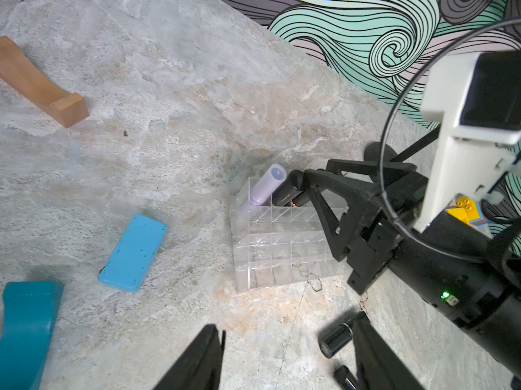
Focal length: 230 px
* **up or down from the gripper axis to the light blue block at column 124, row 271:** down
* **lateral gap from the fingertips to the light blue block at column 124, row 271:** left: 13.1 centimetres
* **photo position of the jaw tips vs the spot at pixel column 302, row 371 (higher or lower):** higher
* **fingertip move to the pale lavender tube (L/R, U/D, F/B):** left: 1.1 centimetres, up: 2.2 centimetres, forward: 12.1 centimetres
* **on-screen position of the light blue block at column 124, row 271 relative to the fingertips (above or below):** above
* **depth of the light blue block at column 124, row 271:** 18.2 centimetres
